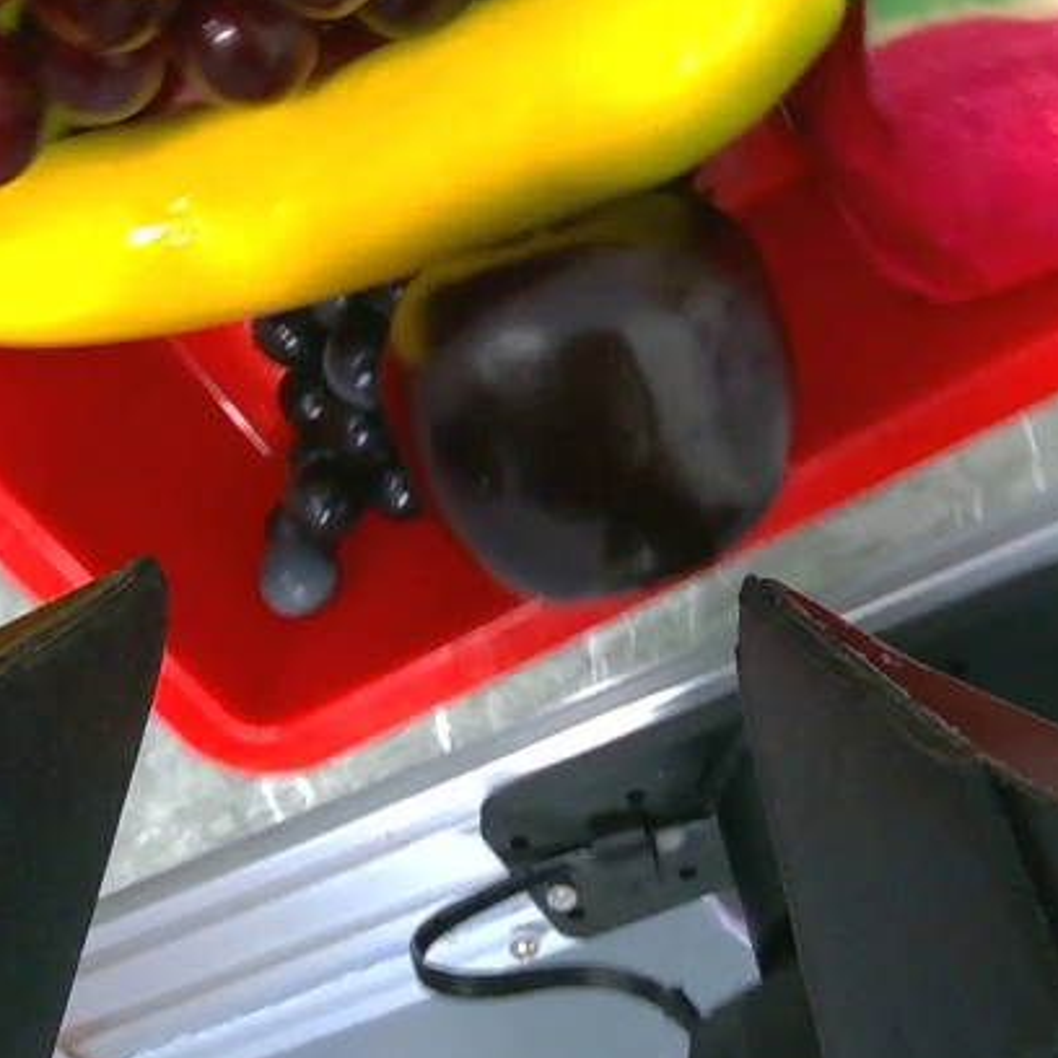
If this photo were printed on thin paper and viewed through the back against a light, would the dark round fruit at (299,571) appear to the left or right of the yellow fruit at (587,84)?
Right.
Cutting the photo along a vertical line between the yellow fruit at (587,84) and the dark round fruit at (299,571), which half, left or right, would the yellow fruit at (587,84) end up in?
Right.
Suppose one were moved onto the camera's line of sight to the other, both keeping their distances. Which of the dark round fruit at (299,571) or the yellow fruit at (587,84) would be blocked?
The dark round fruit.
